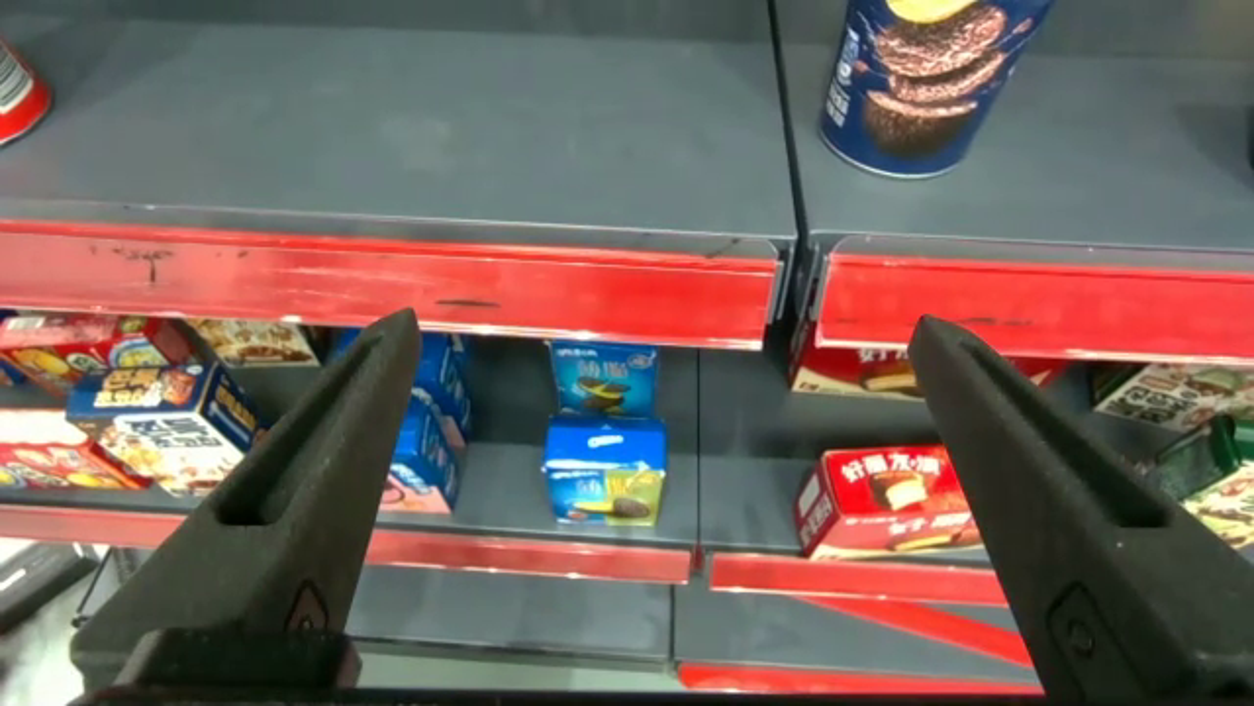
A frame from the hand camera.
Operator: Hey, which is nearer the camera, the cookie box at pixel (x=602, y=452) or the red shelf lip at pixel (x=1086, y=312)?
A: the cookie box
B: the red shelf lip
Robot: B
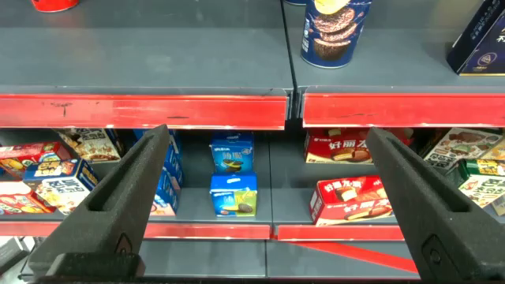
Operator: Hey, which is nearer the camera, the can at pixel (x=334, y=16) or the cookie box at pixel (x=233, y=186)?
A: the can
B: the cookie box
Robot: A
